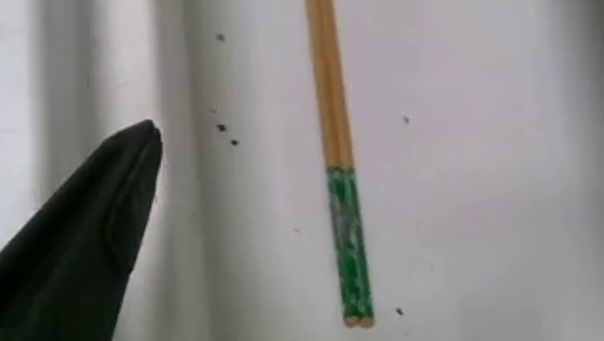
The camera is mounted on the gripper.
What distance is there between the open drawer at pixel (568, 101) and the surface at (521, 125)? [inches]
1 inch

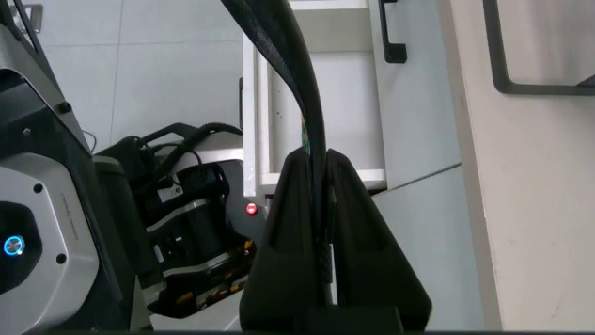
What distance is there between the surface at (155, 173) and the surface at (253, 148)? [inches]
15 inches

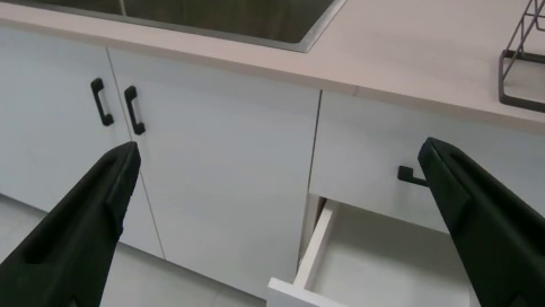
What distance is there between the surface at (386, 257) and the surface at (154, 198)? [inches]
20 inches

